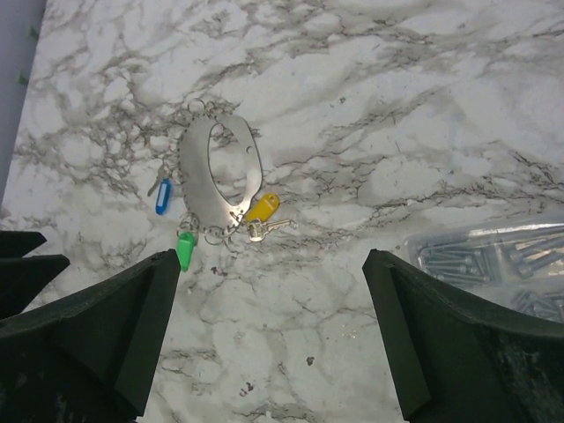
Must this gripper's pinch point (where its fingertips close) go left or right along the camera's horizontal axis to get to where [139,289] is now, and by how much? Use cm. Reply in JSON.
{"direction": "left", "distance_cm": 4.1}

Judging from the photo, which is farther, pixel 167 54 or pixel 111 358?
pixel 167 54

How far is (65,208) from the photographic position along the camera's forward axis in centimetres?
56.1

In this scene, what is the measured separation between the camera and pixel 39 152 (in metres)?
0.618

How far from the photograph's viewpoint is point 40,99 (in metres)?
0.643

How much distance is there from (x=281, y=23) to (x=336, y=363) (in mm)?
398

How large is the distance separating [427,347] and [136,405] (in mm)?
90

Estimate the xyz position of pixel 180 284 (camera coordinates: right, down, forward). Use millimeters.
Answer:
(-132, 89, 436)

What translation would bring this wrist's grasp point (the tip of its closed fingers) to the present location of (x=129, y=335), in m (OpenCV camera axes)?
(-0.041, 0.017, -0.046)

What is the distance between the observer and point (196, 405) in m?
0.401

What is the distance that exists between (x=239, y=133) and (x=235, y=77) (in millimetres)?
79

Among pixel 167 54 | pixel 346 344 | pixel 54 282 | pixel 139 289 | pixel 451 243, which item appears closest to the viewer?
pixel 139 289

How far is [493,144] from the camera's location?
306mm

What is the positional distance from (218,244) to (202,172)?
0.098 metres

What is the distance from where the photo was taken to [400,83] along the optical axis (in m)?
0.350

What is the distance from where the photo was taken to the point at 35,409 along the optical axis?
6.8 cm

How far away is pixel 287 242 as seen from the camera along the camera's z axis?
1.247 feet

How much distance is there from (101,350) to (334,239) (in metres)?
0.287

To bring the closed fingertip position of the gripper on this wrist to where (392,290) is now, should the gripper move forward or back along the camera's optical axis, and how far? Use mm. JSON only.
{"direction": "back", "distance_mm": 32}

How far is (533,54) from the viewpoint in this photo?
303 millimetres

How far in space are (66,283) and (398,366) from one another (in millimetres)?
570

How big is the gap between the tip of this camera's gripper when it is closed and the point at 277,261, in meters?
0.236

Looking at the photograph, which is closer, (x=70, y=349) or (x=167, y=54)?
(x=70, y=349)

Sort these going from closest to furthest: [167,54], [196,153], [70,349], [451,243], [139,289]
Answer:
[70,349] → [139,289] → [451,243] → [196,153] → [167,54]

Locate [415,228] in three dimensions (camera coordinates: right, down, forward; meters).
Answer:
(0.123, 0.014, 0.325)

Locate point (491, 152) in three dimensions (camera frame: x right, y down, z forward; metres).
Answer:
(0.185, -0.055, 0.306)
